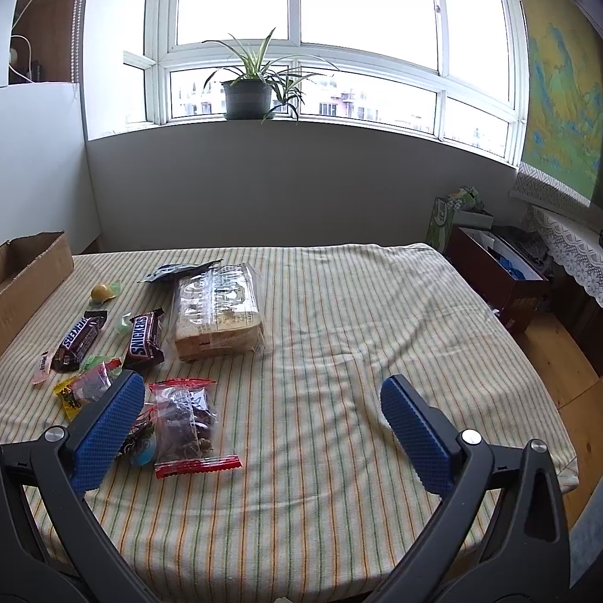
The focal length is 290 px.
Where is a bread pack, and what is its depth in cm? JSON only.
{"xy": [218, 317], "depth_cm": 24.0}
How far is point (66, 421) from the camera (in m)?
0.181
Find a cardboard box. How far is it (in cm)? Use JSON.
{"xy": [468, 254], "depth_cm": 64.0}
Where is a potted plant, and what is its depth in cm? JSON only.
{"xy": [247, 93], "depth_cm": 62.7}
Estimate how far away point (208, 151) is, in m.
0.713
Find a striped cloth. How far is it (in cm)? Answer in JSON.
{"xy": [327, 503], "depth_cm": 14.2}
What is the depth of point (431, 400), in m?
0.199
